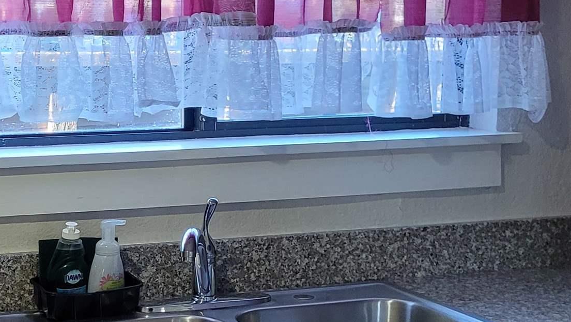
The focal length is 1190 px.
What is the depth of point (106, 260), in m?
2.119
